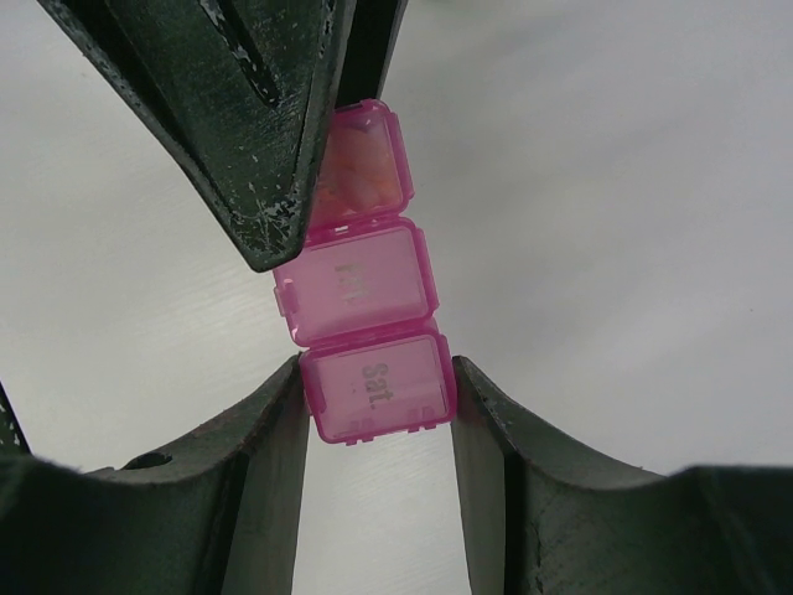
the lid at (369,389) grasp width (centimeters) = 2.5
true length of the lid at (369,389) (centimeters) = 3.9
